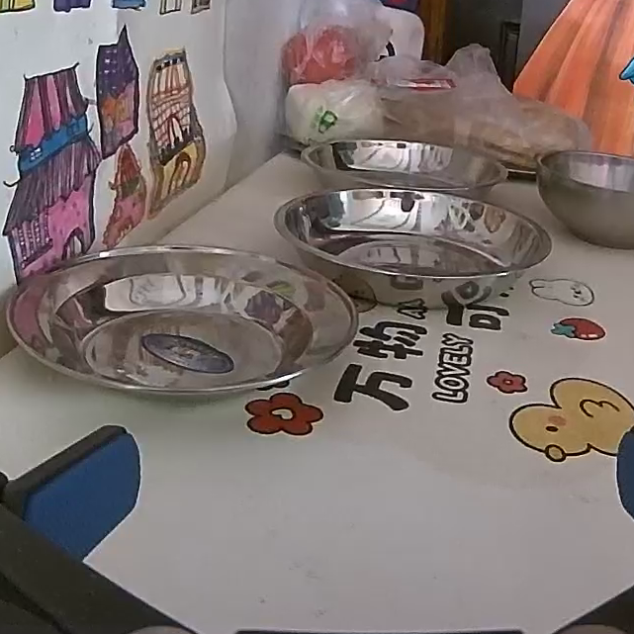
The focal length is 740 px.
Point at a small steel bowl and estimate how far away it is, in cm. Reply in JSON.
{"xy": [395, 230], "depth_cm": 48.6}
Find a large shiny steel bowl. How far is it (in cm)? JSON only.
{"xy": [141, 320], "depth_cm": 34.7}
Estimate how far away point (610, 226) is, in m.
0.508
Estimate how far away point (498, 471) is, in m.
0.272
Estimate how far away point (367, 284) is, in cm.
39.7
